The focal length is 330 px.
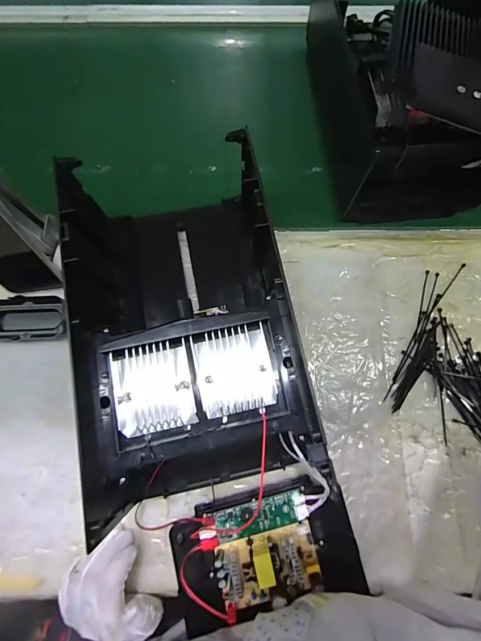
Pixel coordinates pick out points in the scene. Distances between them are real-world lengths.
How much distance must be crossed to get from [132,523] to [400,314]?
40.2 cm

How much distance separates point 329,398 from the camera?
399 millimetres

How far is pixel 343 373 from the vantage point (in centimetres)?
40.4

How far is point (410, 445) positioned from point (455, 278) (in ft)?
0.732

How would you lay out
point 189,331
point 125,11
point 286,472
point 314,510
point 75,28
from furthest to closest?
point 125,11 → point 75,28 → point 286,472 → point 314,510 → point 189,331

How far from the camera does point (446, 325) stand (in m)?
0.408

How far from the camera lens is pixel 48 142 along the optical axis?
21.55 inches

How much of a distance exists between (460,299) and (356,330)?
0.144 m

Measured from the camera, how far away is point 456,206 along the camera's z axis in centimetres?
45.1

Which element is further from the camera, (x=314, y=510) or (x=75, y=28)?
(x=75, y=28)

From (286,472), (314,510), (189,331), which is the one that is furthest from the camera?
(286,472)

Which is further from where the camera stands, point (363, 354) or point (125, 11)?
point (125, 11)

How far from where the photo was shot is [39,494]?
39.0cm

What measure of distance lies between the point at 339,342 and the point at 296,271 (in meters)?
0.108

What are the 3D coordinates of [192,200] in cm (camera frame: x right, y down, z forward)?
(-6.8, -17.3, 46.4)

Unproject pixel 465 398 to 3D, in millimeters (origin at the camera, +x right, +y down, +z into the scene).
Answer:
(271, 93, 388)

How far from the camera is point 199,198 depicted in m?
0.466

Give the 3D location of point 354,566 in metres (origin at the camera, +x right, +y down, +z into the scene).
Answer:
(0.119, 0.255, 0.346)

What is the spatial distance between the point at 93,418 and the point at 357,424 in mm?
289

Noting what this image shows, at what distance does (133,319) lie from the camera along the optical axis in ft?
1.372

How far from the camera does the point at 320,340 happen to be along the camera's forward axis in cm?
41.4

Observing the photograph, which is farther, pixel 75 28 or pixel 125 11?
pixel 125 11

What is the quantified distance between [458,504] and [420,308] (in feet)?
0.748
